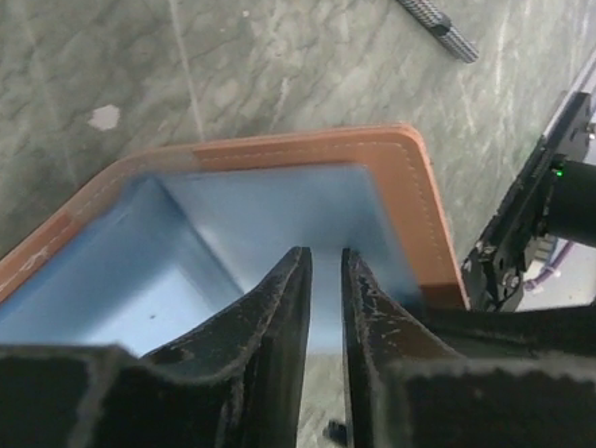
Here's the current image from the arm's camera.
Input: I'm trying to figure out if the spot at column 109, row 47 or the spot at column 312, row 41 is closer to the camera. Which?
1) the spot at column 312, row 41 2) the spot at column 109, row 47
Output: 2) the spot at column 109, row 47
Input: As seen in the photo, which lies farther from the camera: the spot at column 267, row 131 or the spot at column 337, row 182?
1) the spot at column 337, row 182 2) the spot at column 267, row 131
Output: 2) the spot at column 267, row 131
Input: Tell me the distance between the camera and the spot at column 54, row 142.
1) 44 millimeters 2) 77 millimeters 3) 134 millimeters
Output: 3) 134 millimeters
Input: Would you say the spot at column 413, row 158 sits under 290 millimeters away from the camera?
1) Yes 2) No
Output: 1) Yes
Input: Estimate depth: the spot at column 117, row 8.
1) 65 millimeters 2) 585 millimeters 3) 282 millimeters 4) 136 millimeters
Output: 4) 136 millimeters
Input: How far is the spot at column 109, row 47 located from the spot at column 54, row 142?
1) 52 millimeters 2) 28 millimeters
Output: 2) 28 millimeters
